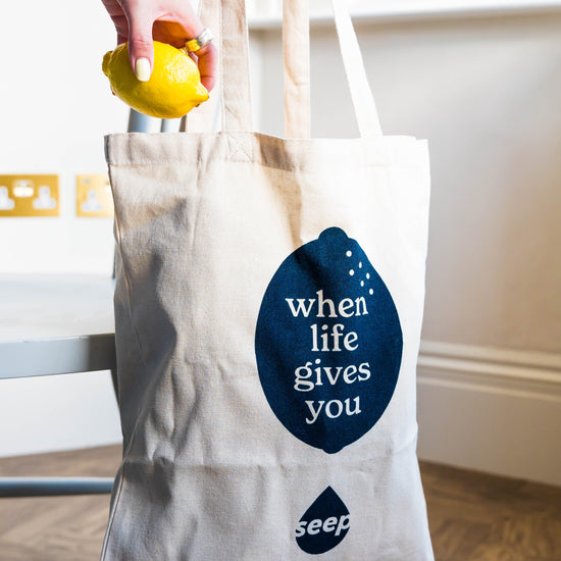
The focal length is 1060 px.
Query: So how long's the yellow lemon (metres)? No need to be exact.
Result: 0.1 m
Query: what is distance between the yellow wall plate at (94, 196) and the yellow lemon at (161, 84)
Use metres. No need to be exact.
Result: 1.1 m
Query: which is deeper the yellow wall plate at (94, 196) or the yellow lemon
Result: the yellow wall plate
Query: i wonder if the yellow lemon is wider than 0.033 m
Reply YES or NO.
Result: YES
